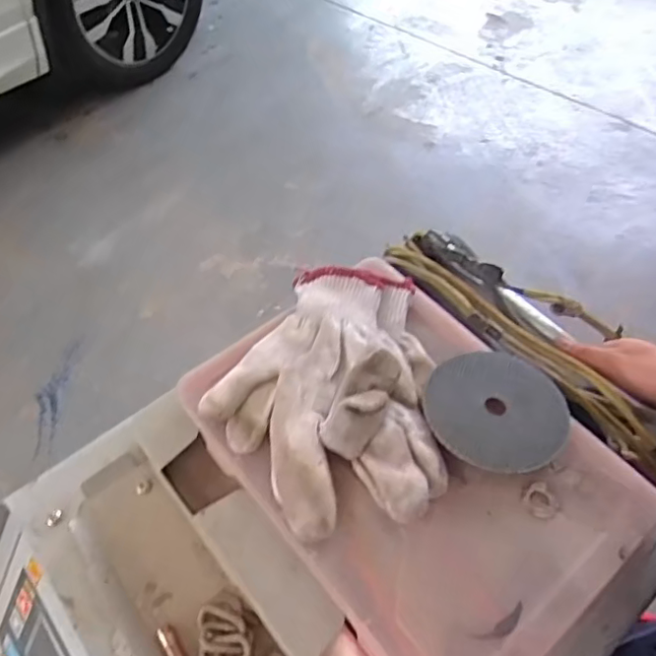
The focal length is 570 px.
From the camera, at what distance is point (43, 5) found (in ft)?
6.478

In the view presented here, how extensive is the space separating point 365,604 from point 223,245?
1711 mm

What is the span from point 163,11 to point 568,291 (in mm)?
2014

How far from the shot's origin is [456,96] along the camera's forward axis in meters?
2.413

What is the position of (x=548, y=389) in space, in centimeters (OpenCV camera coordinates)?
(16.7, 4.7, 43.3)

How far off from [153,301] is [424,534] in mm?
1532

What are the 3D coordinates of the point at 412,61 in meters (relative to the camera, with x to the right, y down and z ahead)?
(0.370, -1.172, 2.513)

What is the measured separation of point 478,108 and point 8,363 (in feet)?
6.571

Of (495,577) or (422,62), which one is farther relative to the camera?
(422,62)

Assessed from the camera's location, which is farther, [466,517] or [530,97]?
[530,97]

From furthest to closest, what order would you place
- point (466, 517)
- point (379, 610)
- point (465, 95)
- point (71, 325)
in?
point (465, 95) > point (71, 325) > point (466, 517) > point (379, 610)

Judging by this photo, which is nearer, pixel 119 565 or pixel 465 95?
pixel 119 565

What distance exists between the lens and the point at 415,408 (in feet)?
1.358

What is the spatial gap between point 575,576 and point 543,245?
1691 millimetres

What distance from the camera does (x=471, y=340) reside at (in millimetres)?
458

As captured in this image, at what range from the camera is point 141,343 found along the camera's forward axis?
1.763 meters

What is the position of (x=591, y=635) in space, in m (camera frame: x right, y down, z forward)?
(0.180, 0.210, 0.391)

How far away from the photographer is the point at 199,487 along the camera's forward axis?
0.447 metres

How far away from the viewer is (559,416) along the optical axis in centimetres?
41.6

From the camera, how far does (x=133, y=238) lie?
1877 millimetres

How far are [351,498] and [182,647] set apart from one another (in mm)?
147

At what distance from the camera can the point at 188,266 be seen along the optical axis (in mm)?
1923

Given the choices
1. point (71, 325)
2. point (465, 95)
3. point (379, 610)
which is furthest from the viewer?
point (465, 95)
